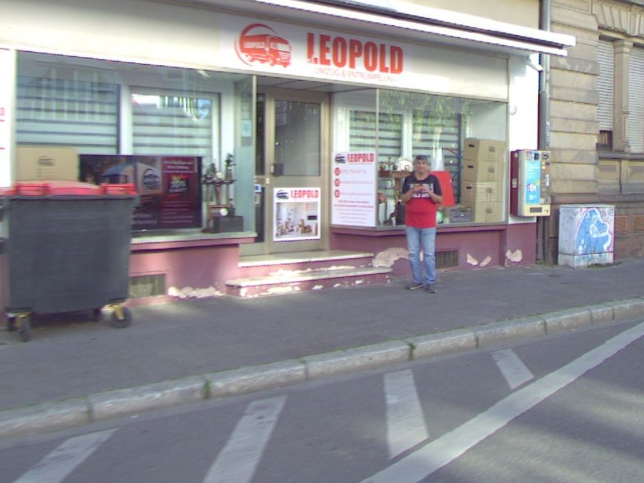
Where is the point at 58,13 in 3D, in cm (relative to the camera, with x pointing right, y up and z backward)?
(-264, 220, -689)

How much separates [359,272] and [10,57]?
4.82m

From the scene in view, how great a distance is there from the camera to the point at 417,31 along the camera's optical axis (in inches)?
376

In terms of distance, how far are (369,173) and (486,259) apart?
2.69m

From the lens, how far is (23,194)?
6097mm

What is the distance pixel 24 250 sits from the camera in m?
6.15

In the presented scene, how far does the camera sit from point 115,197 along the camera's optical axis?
6.57m

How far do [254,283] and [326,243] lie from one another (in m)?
1.98

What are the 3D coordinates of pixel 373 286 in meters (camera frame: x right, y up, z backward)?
(0.66, -0.53, -8.90)

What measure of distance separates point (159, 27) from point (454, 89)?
14.8ft

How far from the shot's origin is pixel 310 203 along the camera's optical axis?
9.87 m

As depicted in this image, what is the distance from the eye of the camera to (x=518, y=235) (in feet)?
36.7

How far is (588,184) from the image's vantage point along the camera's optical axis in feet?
40.0

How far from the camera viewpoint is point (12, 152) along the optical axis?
6.81 m

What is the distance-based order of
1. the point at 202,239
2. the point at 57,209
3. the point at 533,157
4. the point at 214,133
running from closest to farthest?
the point at 57,209 → the point at 202,239 → the point at 214,133 → the point at 533,157

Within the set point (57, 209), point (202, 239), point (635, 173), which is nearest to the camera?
point (57, 209)

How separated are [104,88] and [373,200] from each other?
3750 mm

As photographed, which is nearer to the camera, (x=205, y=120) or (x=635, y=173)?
(x=205, y=120)

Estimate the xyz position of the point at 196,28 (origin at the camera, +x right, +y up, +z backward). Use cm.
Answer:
(-142, 232, -776)

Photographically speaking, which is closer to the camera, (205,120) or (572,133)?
(205,120)

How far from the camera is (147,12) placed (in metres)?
7.40

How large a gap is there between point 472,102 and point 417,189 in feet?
10.4
